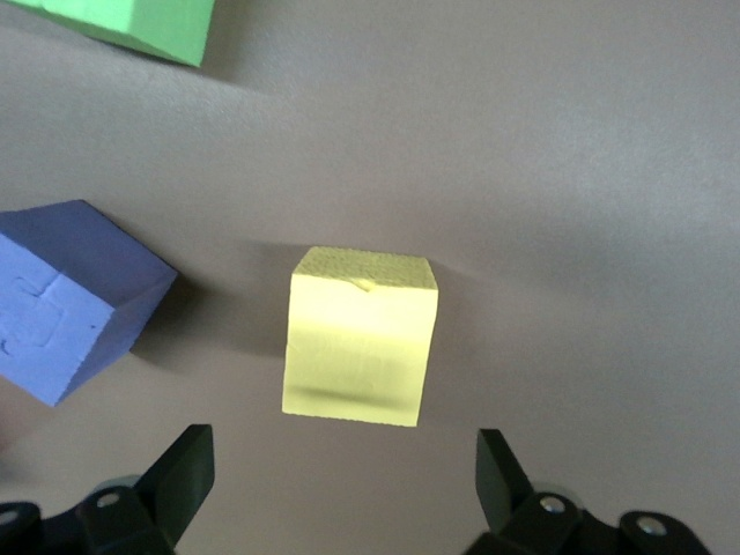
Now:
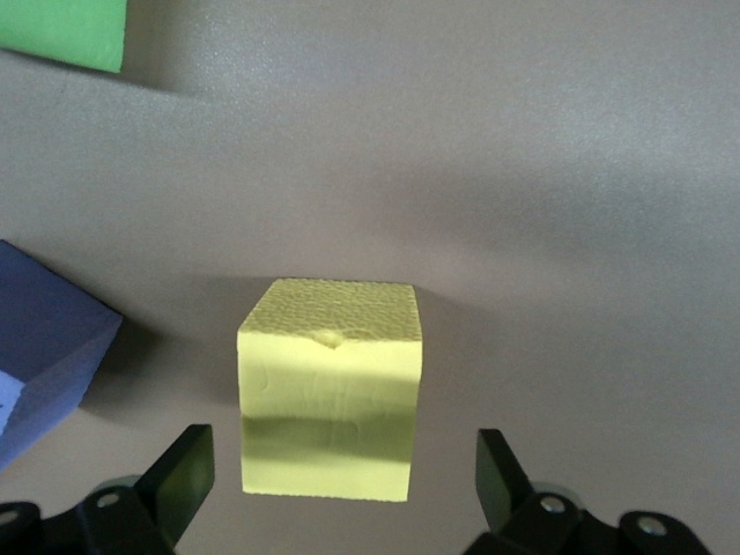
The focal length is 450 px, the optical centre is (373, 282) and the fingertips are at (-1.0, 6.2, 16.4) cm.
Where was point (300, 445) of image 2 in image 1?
[332, 374]
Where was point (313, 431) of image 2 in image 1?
[345, 362]
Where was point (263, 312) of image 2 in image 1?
[308, 264]
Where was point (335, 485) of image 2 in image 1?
[358, 409]
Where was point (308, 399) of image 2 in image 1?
[343, 332]
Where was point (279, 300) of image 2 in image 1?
[319, 258]
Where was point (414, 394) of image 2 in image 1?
[428, 336]
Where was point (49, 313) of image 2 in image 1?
[121, 260]
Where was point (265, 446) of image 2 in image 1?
[304, 373]
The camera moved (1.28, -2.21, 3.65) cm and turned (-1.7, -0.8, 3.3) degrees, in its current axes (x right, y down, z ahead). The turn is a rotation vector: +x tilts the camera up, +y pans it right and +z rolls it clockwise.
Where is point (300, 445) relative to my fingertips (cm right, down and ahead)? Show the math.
Same point in image 1: (332, 374)
Lens distortion: small
Without the rotation = (332, 374) rotated by (1.7, 0.8, -3.3) degrees = (343, 362)
Disparity in y = 362 - 445 = -83 px
Pixels from centre = 362 - 282 = 80 px
Depth = (focal length * move down - pixels from centre * move ahead) / disparity = (450 * (-2.21) - 80 * 3.65) / (-83) = (-994.5 - 292) / (-83) = -1286.5 / (-83) = 15.5 cm
Right of the camera = (x - centre x) * depth / focal length = (300 - 373) * 15.5 / 450 = -2.5 cm
Down from the camera = (y - centre y) * depth / focal length = (445 - 282) * 15.5 / 450 = 5.6 cm
Offset = (right, down, depth) - fingertips = (-2.5, 5.6, 15.5) - (-1.0, 6.2, 16.4) = (-1.5, -0.6, -0.9) cm
If I closed now, would that point be between the fingertips? yes
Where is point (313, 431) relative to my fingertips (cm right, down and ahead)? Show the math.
Same point in image 1: (345, 362)
Lens distortion: small
Without the rotation = (345, 362) rotated by (1.7, 0.8, -3.3) degrees = (356, 350)
Disparity in y = 350 - 431 = -81 px
Pixels from centre = 350 - 282 = 68 px
Depth = (focal length * move down - pixels from centre * move ahead) / disparity = (450 * (-2.21) - 68 * 3.65) / (-81) = (-994.5 - 248.2) / (-81) = -1242.7 / (-81) = 15.3 cm
Right of the camera = (x - centre x) * depth / focal length = (313 - 373) * 15.3 / 450 = -2.0 cm
Down from the camera = (y - centre y) * depth / focal length = (431 - 282) * 15.3 / 450 = 5.1 cm
Offset = (right, down, depth) - fingertips = (-2.0, 5.1, 15.3) - (-1.0, 6.2, 16.4) = (-1.0, -1.1, -1.1) cm
If I closed now, would that point be between the fingertips? maybe
